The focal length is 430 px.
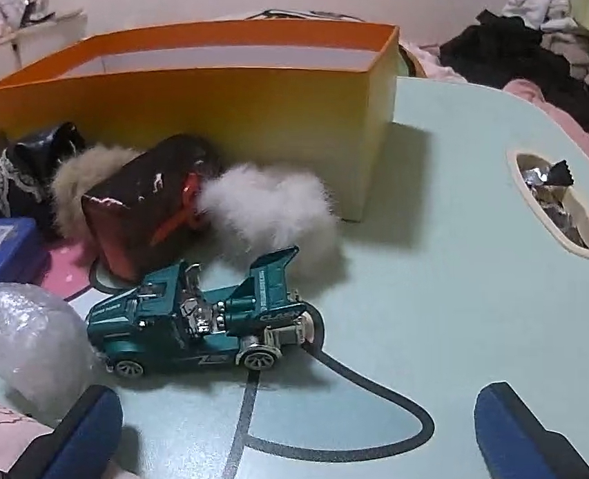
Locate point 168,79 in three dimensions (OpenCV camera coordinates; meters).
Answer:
(-0.055, -0.071, 0.172)

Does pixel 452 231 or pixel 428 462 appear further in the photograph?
pixel 452 231

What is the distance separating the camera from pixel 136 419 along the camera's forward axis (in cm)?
11.4

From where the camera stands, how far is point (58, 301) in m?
0.117

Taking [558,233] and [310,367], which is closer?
[310,367]

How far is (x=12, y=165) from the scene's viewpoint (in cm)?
17.5

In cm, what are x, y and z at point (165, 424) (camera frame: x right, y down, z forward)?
(-3.8, 5.4, 11.3)

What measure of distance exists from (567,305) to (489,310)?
40 mm

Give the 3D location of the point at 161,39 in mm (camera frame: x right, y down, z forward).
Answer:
(-105, -161, 301)

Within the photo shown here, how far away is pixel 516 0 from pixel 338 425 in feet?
4.898

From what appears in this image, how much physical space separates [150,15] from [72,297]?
1.583 metres

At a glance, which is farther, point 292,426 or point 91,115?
point 91,115

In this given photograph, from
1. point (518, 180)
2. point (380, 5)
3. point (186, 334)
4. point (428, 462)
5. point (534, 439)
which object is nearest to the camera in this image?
point (534, 439)

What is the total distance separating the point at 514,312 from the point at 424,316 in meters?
0.038

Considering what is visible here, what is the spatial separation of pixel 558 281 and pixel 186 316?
155 millimetres

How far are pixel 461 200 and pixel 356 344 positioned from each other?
0.390 ft

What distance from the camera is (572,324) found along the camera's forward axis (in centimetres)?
14.2

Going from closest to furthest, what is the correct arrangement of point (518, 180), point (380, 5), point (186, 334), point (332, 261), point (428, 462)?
point (428, 462)
point (186, 334)
point (332, 261)
point (518, 180)
point (380, 5)

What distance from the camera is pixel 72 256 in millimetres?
180

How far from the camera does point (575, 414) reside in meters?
0.109

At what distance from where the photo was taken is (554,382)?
121 millimetres

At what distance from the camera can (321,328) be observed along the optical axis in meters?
0.145

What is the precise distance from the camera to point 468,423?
11.2 centimetres
